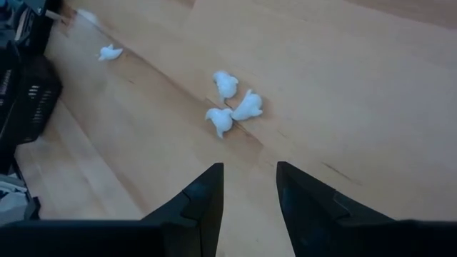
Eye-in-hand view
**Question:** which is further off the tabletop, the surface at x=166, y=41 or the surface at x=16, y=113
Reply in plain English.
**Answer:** It's the surface at x=16, y=113.

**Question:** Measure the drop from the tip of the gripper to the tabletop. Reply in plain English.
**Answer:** The tips are 6.3 centimetres up.

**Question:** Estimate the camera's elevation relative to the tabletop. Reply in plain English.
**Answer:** The camera is at 16.1 centimetres.

